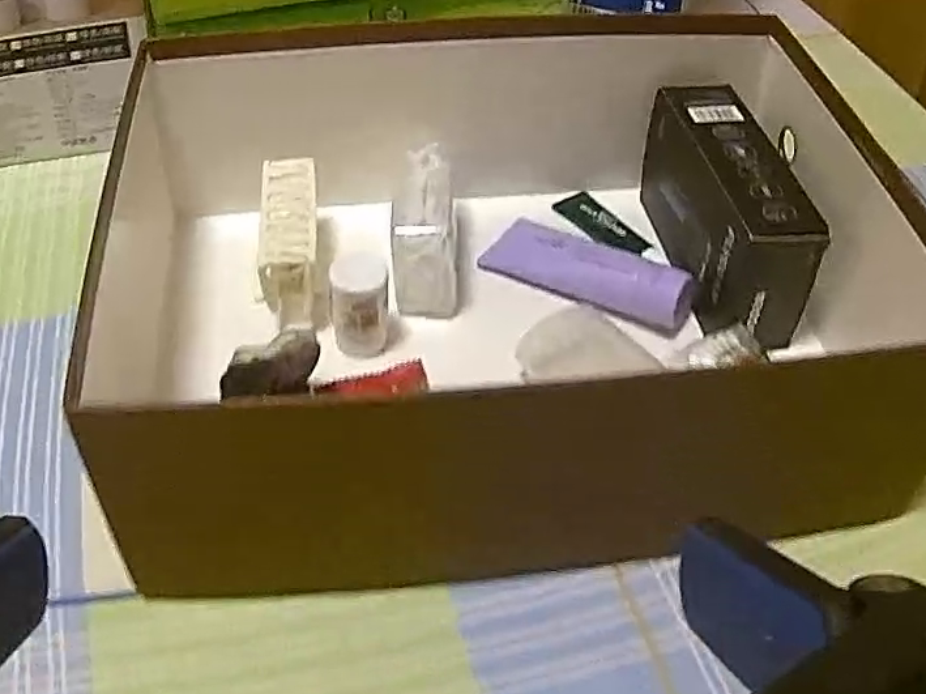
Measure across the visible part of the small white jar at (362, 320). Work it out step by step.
Physical size ≈ 5.1 cm
Edges: (352, 254), (368, 357)
Apparent size = sqrt((368 - 352)^2 + (357 - 254)^2) = 104 px
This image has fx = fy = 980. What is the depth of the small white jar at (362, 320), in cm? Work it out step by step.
Depth = focal length * physical size / apparent size = 980 * 5.1 / 104 = 48.1 cm
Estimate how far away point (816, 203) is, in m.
0.461
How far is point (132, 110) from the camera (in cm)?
44.0
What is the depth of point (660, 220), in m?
0.515
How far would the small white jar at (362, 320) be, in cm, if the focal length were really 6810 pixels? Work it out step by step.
Depth = focal length * physical size / apparent size = 6810 * 5.1 / 104 = 334.0 cm
